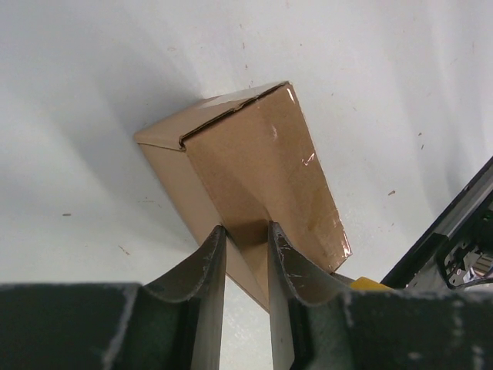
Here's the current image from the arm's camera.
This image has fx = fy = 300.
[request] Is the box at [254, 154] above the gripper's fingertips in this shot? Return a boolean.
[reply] true
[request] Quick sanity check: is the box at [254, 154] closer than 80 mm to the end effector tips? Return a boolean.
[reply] true
